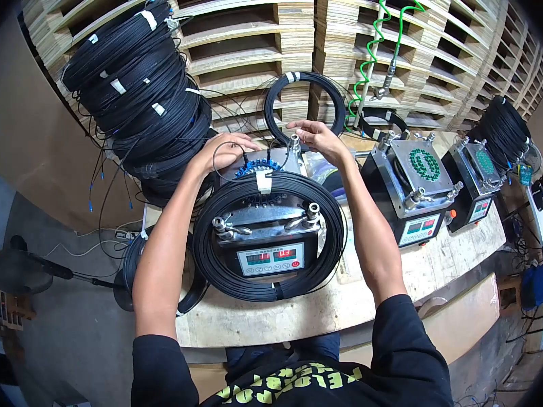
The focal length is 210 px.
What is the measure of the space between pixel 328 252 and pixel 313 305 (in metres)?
0.231

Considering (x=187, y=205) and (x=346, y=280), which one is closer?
(x=187, y=205)

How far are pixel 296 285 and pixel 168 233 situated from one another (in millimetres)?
313

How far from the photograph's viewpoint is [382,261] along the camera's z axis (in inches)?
12.41

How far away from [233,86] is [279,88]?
17.7 centimetres

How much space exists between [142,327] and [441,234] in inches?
38.23

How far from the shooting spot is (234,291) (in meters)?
0.443

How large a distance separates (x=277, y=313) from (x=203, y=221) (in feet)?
1.197

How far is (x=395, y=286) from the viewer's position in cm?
27.5

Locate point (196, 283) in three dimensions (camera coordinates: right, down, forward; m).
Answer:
(-0.214, 0.230, 0.538)

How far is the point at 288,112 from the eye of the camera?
86.1 cm

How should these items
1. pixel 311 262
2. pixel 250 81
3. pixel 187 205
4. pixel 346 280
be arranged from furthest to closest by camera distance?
pixel 250 81 → pixel 346 280 → pixel 311 262 → pixel 187 205

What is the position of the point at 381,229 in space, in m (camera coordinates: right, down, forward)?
(0.198, 0.046, 0.335)

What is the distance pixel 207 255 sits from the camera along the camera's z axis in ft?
1.311

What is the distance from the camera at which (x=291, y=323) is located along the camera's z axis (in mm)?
532

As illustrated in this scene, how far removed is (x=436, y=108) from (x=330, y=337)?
1303mm

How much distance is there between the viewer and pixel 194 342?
494mm

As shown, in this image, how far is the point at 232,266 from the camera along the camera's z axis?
474 mm

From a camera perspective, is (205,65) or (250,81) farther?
(250,81)

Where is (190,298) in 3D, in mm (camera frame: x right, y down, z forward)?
(-228, 270, 517)

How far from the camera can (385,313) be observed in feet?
0.812

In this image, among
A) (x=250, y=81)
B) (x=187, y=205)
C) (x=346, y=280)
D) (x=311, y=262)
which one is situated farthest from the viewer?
(x=250, y=81)

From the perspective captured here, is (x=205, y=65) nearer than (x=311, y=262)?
No
